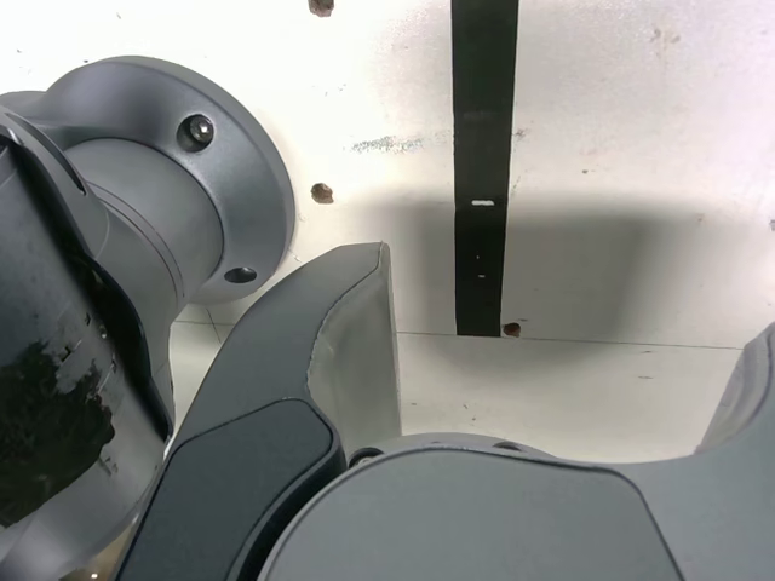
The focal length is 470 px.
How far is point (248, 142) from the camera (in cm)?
16.9
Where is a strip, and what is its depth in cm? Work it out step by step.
Pixel: (482, 170)
Endpoints: (454, 168), (509, 168)
Size in the image = 509 - 454 = 55 px
True size ~ 2.0 cm
Depth = focal length * true size / size in the image = 470 * 2.0 / 55 = 17.1 cm
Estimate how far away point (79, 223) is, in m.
0.116
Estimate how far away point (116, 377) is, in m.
0.136
